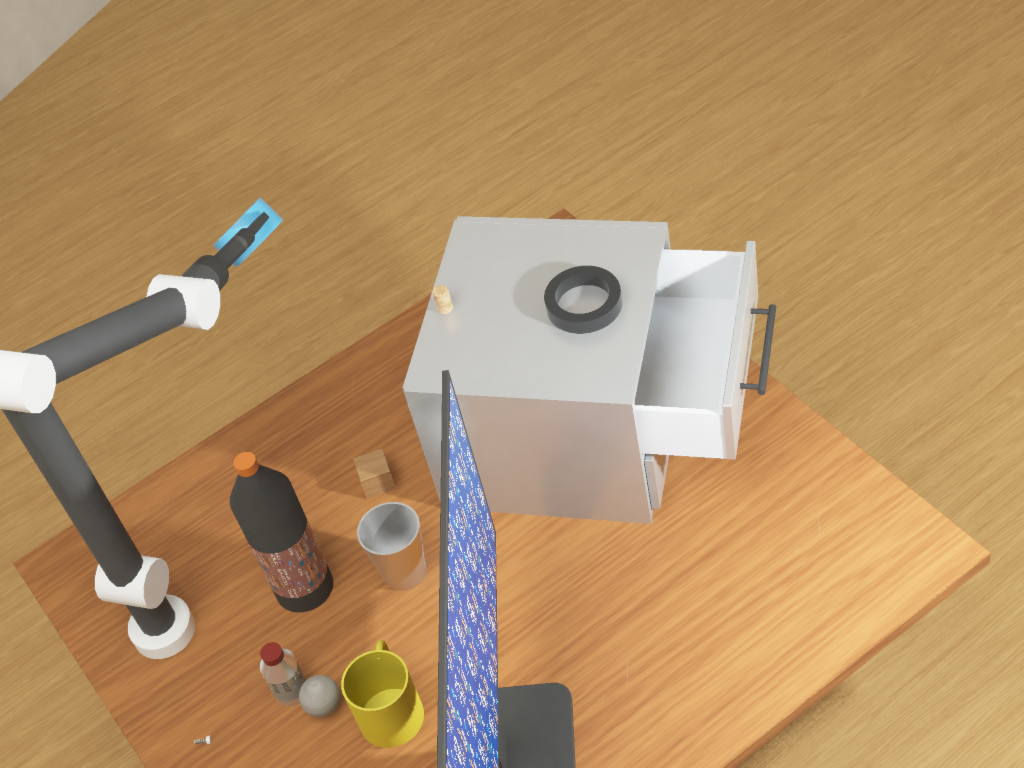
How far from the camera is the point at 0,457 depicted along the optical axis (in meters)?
3.71

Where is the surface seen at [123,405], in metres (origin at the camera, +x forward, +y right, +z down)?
(3.751, -0.918, 0.051)

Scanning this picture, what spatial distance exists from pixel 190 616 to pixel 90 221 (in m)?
2.13

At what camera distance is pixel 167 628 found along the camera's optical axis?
2.29 m

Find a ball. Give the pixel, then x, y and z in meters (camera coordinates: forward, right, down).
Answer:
(319, 696), at (2.160, -0.262, 0.425)

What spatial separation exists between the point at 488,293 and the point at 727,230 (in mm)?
1638

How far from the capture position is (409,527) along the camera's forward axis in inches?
90.47

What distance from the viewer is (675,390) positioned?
7.477 ft

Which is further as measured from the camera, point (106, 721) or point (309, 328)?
point (309, 328)

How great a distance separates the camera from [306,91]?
4.40 metres

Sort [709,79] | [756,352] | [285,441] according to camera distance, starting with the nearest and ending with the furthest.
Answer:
1. [285,441]
2. [756,352]
3. [709,79]

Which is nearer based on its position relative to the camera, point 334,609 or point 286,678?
point 286,678

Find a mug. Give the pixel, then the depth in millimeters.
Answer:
(379, 689), 2199 millimeters

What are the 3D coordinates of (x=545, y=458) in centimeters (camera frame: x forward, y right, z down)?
(224.2, 4.7, 10.5)

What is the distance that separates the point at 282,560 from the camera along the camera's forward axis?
7.259 feet

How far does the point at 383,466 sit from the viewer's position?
2.40 metres

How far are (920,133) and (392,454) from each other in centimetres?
200.1

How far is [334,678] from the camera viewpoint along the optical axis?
2235 millimetres

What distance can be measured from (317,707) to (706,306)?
814 mm
